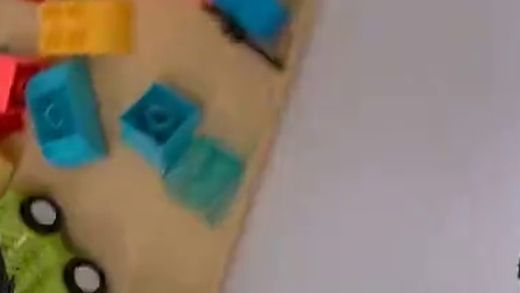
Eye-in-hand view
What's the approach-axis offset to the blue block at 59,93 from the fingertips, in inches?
8.0

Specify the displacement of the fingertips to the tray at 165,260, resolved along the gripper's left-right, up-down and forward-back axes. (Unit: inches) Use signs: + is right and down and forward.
-2.3, +6.5, +6.3

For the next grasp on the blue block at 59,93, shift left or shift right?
left

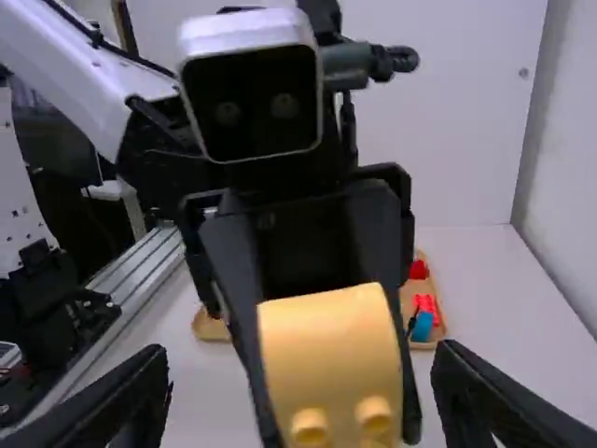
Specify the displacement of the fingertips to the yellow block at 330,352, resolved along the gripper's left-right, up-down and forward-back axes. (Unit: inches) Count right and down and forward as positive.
+0.3, -0.4, -0.3

